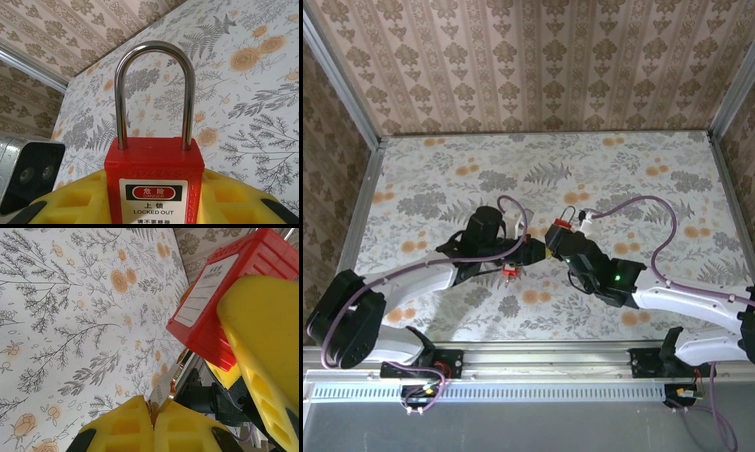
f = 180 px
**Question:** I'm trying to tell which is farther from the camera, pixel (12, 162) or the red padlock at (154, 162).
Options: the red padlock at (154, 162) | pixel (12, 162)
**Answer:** pixel (12, 162)

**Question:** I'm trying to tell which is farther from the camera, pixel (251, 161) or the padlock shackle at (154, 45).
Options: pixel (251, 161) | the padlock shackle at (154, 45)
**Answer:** pixel (251, 161)

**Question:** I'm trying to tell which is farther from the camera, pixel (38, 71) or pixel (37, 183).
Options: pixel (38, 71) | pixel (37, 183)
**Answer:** pixel (38, 71)

